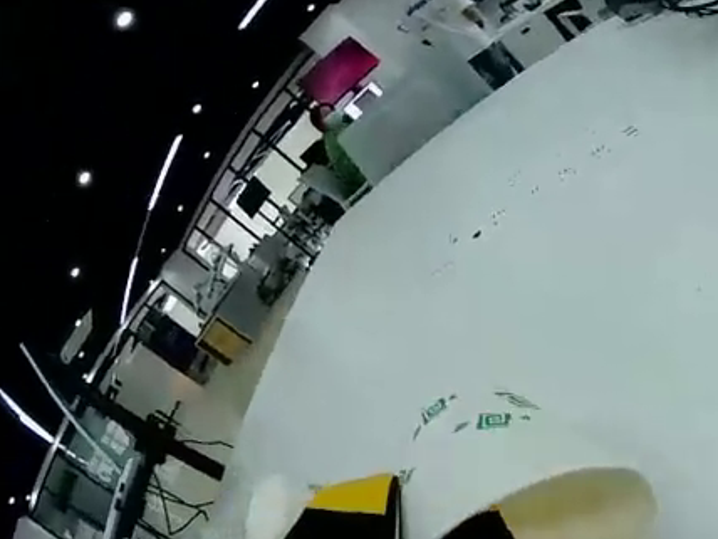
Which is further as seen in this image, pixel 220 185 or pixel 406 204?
pixel 220 185

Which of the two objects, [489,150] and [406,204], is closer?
[489,150]

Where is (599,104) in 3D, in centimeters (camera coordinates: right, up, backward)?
(29.4, 21.9, -33.3)

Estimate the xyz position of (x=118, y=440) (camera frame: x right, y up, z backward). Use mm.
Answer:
(-3934, -2543, -4130)

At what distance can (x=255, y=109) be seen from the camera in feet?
14.742

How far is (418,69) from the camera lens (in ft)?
2.641

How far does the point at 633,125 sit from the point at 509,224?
18.0 cm

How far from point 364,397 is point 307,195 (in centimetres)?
402.0

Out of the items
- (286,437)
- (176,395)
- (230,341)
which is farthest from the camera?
(176,395)

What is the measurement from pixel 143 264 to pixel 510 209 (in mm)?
6146

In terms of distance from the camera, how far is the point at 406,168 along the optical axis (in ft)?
2.813

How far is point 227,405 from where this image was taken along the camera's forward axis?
3668 millimetres

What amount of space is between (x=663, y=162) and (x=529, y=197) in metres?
0.152

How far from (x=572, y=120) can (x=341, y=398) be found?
17.61 inches

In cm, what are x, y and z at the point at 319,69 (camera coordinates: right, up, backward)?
(-32.3, 146.7, -227.8)

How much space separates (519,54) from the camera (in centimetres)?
181.2

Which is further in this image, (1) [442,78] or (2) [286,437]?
(1) [442,78]

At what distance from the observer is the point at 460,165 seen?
0.569 metres

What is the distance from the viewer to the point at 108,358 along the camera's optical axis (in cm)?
479.1

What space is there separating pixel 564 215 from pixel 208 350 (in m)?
5.217

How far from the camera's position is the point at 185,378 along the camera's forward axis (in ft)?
17.060

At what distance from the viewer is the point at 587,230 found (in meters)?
0.231

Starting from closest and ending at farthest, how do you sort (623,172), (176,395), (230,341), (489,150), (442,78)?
(623,172)
(489,150)
(442,78)
(230,341)
(176,395)
